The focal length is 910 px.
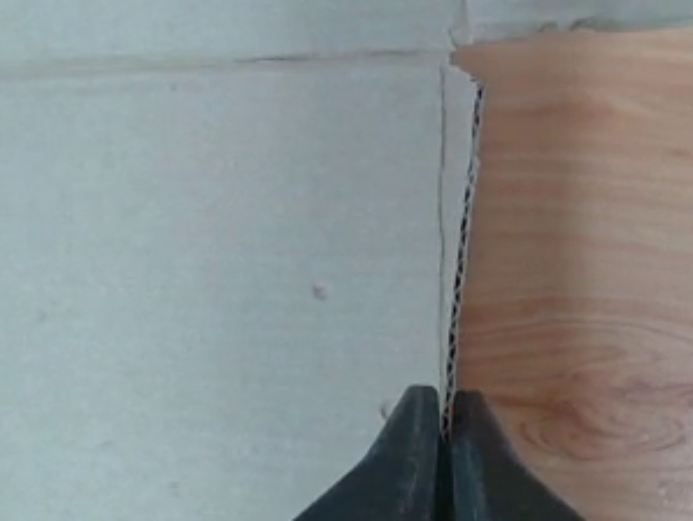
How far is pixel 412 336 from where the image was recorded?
0.856 feet

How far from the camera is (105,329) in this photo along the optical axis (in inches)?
11.28

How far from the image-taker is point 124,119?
0.283 m

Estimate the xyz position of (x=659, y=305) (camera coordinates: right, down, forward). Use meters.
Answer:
(0.090, 0.013, 0.250)

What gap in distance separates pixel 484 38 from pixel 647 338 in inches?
3.86

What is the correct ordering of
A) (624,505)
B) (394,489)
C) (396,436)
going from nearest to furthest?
(394,489) < (396,436) < (624,505)

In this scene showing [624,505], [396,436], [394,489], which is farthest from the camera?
[624,505]

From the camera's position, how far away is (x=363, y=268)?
26.4cm

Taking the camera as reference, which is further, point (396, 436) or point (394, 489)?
point (396, 436)

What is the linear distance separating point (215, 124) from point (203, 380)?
76mm

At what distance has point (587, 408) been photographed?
25.6 centimetres

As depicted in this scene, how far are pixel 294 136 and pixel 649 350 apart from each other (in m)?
0.120

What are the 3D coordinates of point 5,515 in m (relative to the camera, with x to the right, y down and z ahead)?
(-0.108, 0.082, 0.300)

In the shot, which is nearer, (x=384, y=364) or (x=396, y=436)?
(x=396, y=436)

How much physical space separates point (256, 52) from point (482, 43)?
0.066 metres

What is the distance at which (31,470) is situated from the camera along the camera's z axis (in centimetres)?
29.6

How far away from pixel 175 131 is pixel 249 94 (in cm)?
2.6

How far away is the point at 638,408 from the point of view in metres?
0.252

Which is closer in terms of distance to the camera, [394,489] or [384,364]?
[394,489]

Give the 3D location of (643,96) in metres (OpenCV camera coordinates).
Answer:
(0.085, -0.047, 0.251)

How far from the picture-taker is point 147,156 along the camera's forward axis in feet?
0.922

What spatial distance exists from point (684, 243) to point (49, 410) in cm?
20.0

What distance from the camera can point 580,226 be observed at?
0.842 feet
